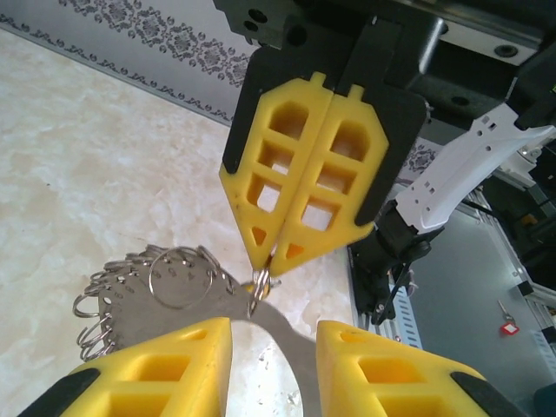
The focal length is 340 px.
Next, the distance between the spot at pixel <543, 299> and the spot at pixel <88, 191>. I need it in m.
0.961 m
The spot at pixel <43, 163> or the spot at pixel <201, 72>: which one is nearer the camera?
The nearer one is the spot at pixel <43, 163>.
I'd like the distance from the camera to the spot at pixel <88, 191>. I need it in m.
It's 0.436 m away.
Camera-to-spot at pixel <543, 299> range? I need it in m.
The spot at pixel <543, 299> sits about 0.784 m away.
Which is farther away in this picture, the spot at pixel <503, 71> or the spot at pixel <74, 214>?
Farther: the spot at pixel <74, 214>
